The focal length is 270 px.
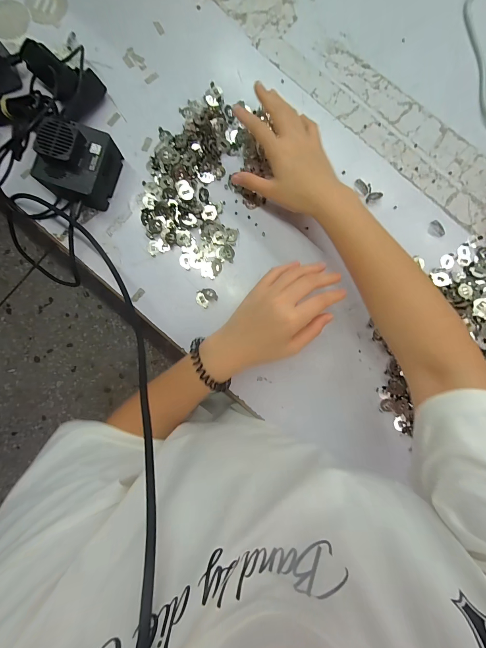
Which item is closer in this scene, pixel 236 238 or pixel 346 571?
pixel 346 571

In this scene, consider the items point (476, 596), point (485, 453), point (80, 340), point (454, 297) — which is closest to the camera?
point (476, 596)

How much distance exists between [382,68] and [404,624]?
742mm

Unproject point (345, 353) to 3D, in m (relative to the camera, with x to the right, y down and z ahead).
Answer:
(0.134, 0.039, 0.357)

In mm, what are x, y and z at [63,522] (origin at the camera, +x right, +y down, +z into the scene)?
(-114, 126, 175)

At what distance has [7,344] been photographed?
114.7 cm

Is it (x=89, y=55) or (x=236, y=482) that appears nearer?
(x=236, y=482)

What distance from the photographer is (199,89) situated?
0.364 meters

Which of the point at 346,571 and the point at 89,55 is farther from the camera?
the point at 89,55

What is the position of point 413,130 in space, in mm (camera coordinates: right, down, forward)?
(230, -262, 372)

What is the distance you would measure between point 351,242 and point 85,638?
34.0 cm

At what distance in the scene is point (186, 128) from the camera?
0.359m

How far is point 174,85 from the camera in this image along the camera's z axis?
0.364m

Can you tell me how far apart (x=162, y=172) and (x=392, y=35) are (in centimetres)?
48.7

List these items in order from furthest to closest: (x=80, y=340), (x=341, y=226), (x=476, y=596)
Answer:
1. (x=80, y=340)
2. (x=341, y=226)
3. (x=476, y=596)

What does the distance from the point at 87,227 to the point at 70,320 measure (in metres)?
0.964

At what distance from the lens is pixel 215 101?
1.184 feet

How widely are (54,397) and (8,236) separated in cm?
71.5

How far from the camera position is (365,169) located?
1.198 ft

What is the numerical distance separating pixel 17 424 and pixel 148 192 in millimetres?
1291

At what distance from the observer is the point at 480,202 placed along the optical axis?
1.221 ft

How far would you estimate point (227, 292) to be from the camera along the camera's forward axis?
1.155ft

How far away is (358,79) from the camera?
14.70 inches
